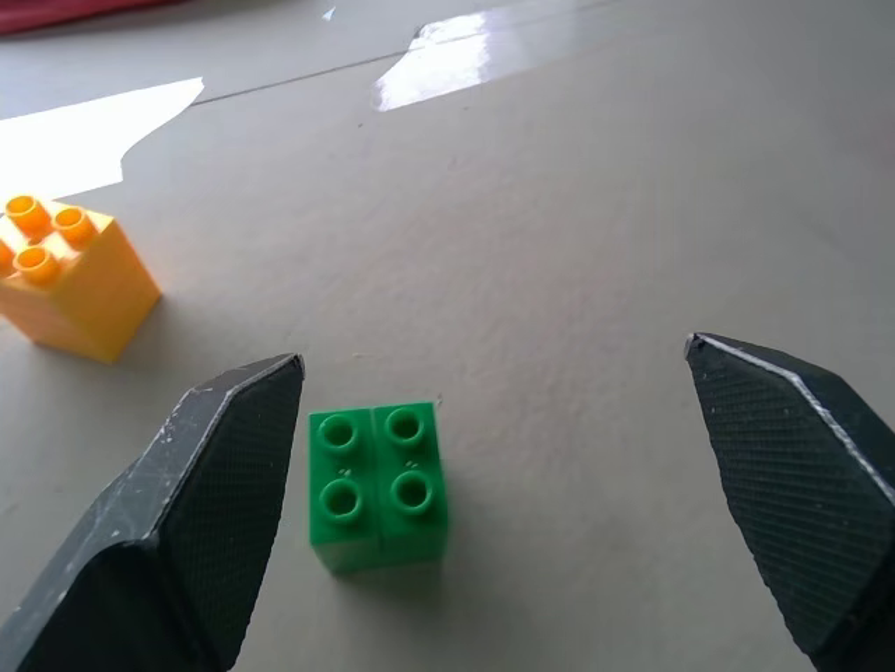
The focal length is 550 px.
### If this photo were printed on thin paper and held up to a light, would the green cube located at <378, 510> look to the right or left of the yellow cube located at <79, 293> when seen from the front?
Right

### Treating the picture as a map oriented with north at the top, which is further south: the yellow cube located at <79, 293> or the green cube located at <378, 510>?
The green cube

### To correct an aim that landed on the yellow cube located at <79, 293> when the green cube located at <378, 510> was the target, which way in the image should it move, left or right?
Right

